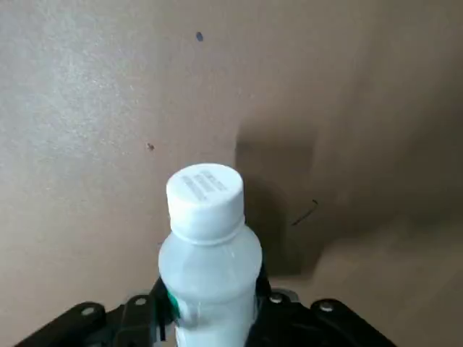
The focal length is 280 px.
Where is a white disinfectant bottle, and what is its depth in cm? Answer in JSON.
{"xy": [211, 253], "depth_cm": 10.2}
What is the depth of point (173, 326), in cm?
20.4
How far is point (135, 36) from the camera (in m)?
0.111
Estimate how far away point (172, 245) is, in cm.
10.9
